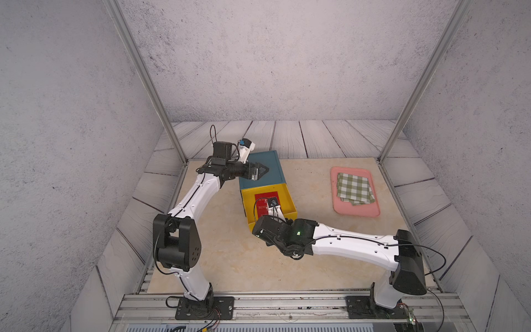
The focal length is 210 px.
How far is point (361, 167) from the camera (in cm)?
120.1
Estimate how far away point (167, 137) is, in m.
1.106
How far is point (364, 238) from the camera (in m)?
0.466
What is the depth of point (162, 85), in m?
0.933
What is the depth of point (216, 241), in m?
0.927
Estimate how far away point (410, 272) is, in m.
0.399
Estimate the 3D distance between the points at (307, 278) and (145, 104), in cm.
100.0
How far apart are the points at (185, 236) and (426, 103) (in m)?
1.079
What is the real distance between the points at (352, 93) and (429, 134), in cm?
37.4
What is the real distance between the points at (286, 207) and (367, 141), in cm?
67.5
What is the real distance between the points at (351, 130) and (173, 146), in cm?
97.9
